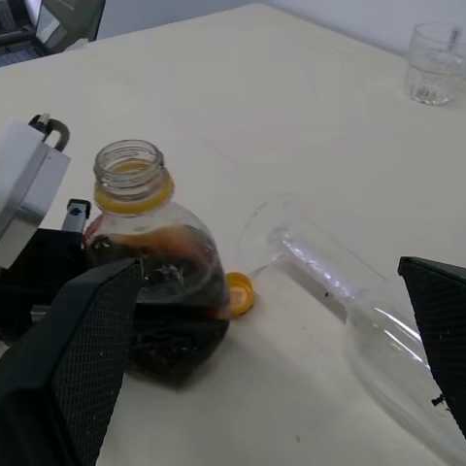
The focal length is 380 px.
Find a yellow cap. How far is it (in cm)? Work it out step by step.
Location: (241, 288)
Endpoints: (238, 273), (244, 313)
Size in pixels = √((244 − 238)² + (313 − 273)²) = 40 px
Physical size ≈ 2.9 cm
Depth = focal length × physical size / size in pixels = 380 × 2.9 / 40 = 27.6 cm
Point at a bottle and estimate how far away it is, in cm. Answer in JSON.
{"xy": [163, 349], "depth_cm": 20.9}
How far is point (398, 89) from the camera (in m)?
0.521
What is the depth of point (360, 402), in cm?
23.1
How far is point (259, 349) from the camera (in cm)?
25.5
